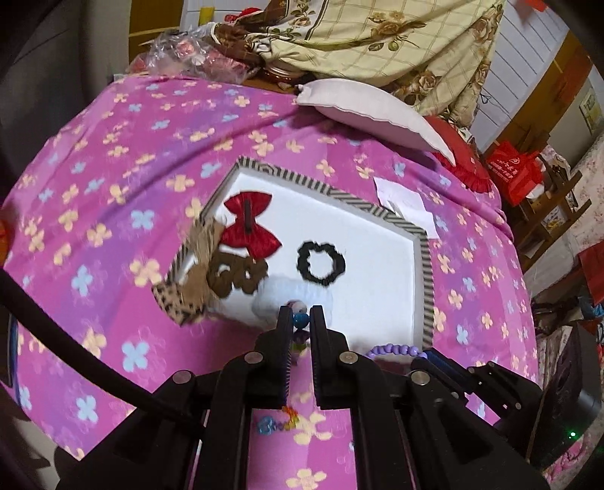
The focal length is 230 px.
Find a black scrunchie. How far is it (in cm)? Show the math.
Position in the image: (309, 245)
Edges: (297, 262), (345, 266)
Span in pixels = √((345 - 297)² + (266 - 262)²) = 48 px
Physical span ≈ 6.5 cm
Distance from the camera = focal length × physical span / span in pixels = 230 × 6.5 / 48 = 31.1 cm
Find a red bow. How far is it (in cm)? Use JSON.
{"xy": [244, 233], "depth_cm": 28.0}
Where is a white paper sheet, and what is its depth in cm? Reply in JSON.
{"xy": [406, 203], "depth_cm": 43.1}
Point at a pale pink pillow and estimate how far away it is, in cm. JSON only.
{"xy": [361, 106], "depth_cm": 40.9}
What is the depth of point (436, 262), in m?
0.384
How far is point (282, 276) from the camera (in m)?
0.248
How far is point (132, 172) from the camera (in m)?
0.273
